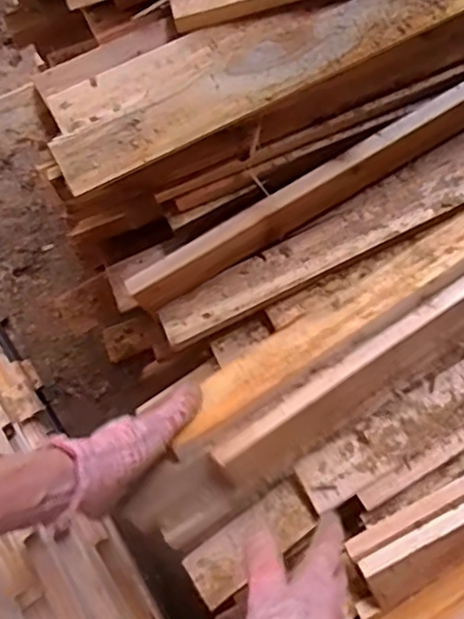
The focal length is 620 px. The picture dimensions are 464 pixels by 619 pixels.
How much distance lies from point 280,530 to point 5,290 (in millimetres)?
788

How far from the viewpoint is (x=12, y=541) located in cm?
67.2

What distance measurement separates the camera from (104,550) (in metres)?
0.864

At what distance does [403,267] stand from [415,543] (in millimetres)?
255

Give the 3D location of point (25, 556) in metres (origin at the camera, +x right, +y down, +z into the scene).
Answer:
(-0.213, 0.256, 0.673)

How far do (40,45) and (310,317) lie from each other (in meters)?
0.446

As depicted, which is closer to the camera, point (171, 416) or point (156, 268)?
point (171, 416)

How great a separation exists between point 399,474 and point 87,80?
47.1cm

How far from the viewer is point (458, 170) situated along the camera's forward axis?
64.2 centimetres

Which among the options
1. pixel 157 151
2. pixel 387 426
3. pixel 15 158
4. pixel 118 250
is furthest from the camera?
pixel 15 158

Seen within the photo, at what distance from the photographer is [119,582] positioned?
0.857m

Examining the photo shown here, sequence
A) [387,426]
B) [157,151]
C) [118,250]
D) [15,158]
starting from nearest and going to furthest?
[157,151]
[387,426]
[118,250]
[15,158]

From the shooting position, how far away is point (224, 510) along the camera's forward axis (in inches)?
23.34

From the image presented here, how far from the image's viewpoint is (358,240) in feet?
2.094

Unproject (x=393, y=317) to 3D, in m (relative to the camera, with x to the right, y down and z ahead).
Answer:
(0.152, 0.007, 0.577)

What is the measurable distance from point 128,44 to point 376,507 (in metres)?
0.498

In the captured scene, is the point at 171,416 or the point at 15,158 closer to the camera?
the point at 171,416

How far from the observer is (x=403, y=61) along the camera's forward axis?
58.7cm

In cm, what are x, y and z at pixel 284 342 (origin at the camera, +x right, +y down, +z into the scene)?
(5.1, 3.0, 59.1)

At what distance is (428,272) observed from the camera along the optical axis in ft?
1.903

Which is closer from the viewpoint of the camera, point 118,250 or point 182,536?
point 182,536

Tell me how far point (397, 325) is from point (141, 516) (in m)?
0.295

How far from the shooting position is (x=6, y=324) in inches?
45.80
